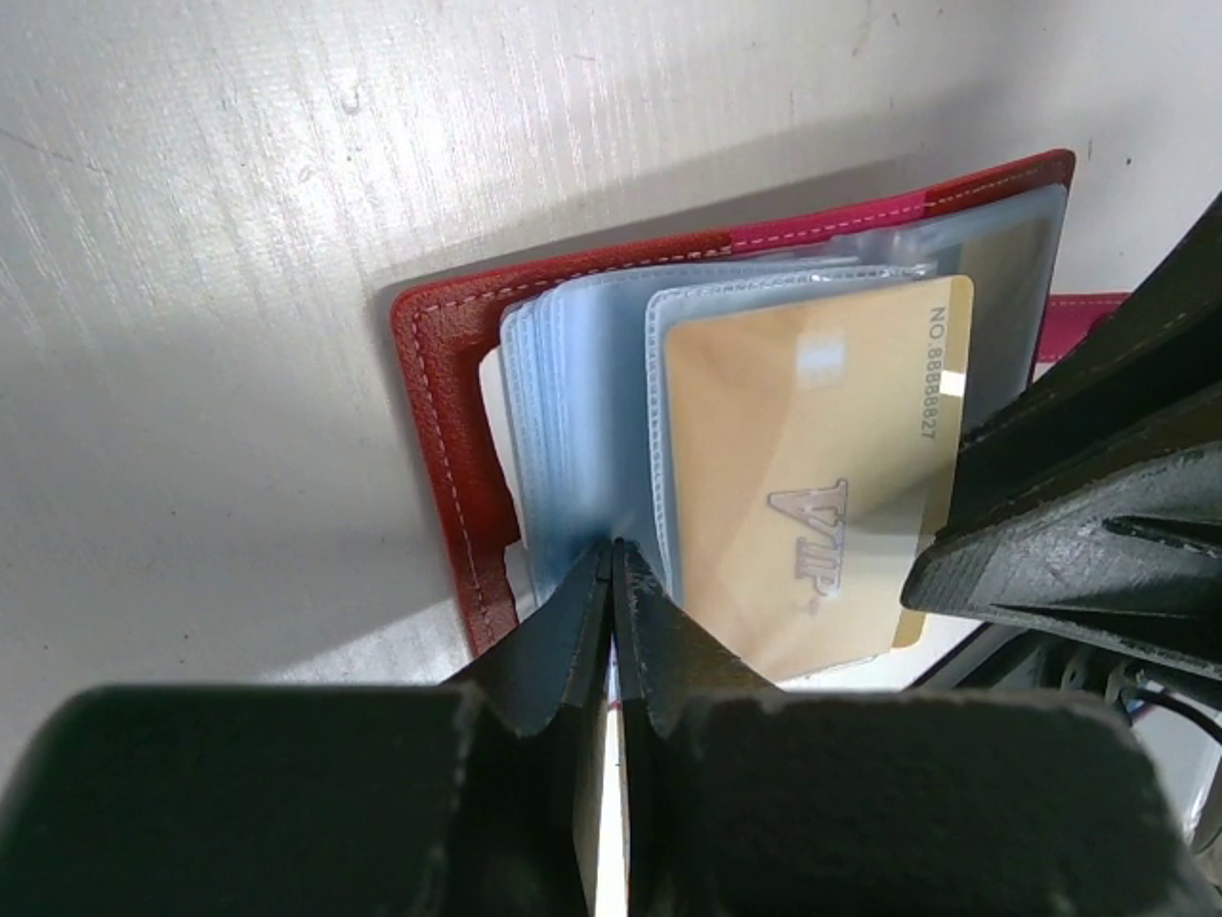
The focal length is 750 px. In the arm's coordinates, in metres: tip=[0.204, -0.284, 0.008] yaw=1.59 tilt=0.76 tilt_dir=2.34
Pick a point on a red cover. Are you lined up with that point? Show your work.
Red cover: at (447, 319)
Going straight down, the gripper lands at: (600, 551)
Gap right in the image ≈ -0.029 m
Gap up in the image ≈ 0.050 m
Image right, in the arm's axes = (cos(yaw), sin(yaw)) = (cos(1.59), sin(1.59)) = (-0.019, 1.000)
Image up, in the arm's axes = (-sin(yaw), cos(yaw)) = (-1.000, -0.019)
Move = gap right × image right + gap up × image up = -0.029 × (-0.019, 1.000) + 0.050 × (-1.000, -0.019) = (-0.049, -0.030) m
Target = tip + move = (0.204, -0.284) + (-0.049, -0.030) = (0.155, -0.314) m
Distance to move = √((-0.049)² + (-0.030)²) = 0.057 m
Lined up (within 0.02 m)? 0.057 ≥ 0.02, so no
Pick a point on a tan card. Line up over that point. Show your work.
Tan card: at (816, 411)
Going straight down, the gripper lands at: (600, 551)
Gap right in the image ≈ 0.021 m
Gap up in the image ≈ 0.034 m
Image right, in the arm's axes = (cos(yaw), sin(yaw)) = (cos(1.59), sin(1.59)) = (-0.019, 1.000)
Image up, in the arm's axes = (-sin(yaw), cos(yaw)) = (-1.000, -0.019)
Move = gap right × image right + gap up × image up = 0.021 × (-0.019, 1.000) + 0.034 × (-1.000, -0.019) = (-0.034, 0.020) m
Target = tip + move = (0.204, -0.284) + (-0.034, 0.020) = (0.170, -0.264) m
Distance to move = √((-0.034)² + 0.020²) = 0.039 m
Lined up before moving (within 0.02 m)? 0.039 ≥ 0.02, so no
